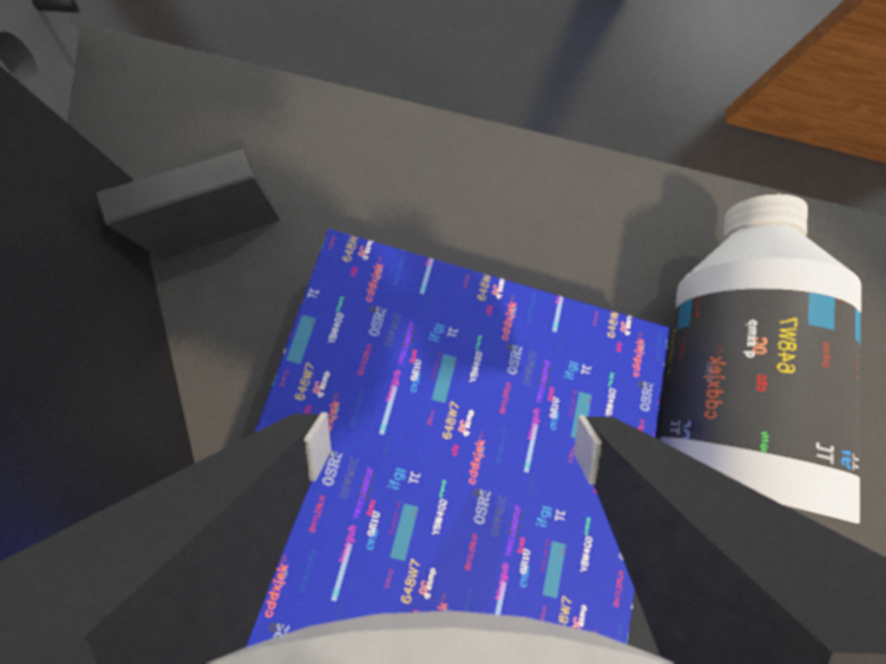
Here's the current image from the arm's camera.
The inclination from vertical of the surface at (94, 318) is 0 deg.
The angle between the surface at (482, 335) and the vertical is 90 deg.
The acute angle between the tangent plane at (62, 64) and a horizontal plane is 90 deg.
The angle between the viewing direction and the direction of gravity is 13 deg.
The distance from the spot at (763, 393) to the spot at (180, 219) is 232 mm.
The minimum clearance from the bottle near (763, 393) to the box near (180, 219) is 191 mm.
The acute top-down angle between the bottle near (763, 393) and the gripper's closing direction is 77 deg.
